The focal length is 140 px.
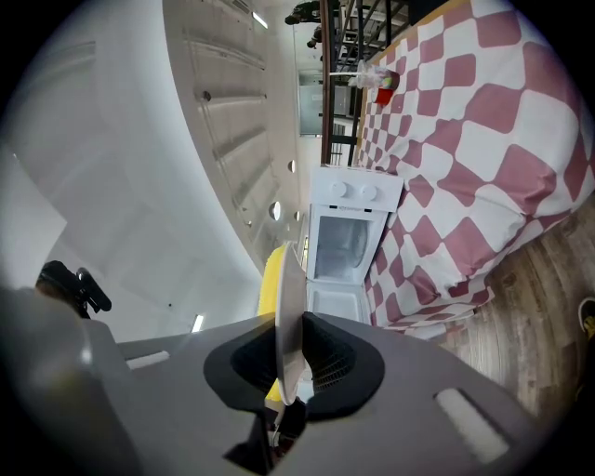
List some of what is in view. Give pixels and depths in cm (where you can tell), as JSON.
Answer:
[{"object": "plate", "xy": [289, 315], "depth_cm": 9.5}, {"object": "corn", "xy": [270, 278]}]

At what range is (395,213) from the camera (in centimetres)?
36.1

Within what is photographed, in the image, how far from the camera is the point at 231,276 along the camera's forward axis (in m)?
3.123

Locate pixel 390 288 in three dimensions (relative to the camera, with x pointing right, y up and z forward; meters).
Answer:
(0.271, -0.137, 0.352)

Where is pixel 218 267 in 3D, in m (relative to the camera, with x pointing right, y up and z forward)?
(-1.748, -0.570, 2.823)

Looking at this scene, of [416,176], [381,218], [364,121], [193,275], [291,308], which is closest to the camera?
[291,308]

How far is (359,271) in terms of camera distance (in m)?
0.523

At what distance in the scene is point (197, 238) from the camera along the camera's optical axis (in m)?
2.087

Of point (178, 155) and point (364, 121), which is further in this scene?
point (178, 155)

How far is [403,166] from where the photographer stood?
30.9 cm

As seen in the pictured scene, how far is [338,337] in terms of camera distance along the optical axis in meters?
0.067

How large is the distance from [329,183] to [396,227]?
0.764 feet

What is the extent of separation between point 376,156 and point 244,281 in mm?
3341

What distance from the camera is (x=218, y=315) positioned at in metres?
2.488

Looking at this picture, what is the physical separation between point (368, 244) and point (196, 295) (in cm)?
335.8

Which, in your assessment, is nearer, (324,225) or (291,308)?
(291,308)

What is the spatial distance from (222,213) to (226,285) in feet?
6.655

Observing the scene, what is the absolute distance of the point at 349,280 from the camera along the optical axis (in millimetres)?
573
